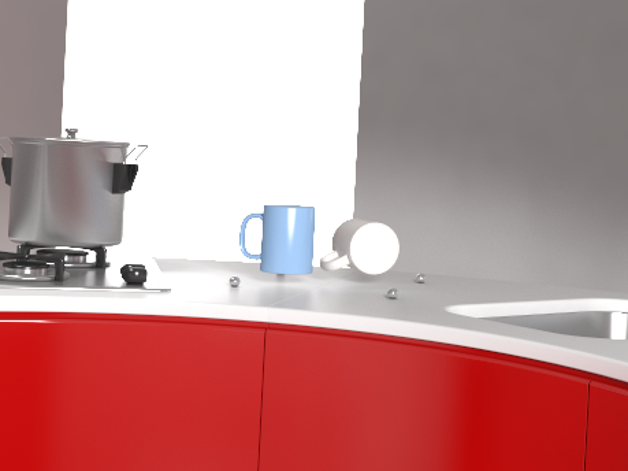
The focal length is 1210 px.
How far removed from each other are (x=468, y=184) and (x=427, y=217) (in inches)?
9.0

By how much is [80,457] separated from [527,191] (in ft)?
12.4

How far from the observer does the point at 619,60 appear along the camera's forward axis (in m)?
5.01

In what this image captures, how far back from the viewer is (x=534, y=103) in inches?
201

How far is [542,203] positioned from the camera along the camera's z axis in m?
5.13

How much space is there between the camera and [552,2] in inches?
200

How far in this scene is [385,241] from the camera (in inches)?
73.1

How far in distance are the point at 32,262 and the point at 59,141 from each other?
0.68ft

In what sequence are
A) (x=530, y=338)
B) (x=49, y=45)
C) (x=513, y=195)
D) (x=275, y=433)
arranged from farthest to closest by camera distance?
(x=49, y=45) → (x=513, y=195) → (x=275, y=433) → (x=530, y=338)

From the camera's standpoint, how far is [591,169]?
5.07 meters

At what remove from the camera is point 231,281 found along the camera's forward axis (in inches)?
70.4

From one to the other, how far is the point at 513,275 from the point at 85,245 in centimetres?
349

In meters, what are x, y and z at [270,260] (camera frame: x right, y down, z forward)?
(-0.06, 0.04, 1.82)

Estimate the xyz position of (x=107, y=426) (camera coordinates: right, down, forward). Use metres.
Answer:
(-0.27, 0.25, 1.61)

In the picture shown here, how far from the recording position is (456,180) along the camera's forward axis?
5.21 metres

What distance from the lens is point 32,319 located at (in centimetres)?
158

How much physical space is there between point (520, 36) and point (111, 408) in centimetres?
384

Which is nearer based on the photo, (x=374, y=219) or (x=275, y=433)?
(x=275, y=433)

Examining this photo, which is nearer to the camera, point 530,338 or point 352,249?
point 530,338

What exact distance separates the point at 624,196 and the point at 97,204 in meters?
3.54

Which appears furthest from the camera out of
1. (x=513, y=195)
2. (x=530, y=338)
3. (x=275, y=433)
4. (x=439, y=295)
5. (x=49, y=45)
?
(x=49, y=45)

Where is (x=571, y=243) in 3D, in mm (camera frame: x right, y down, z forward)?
(1091, 32, 5108)

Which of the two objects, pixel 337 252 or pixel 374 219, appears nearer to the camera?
pixel 337 252
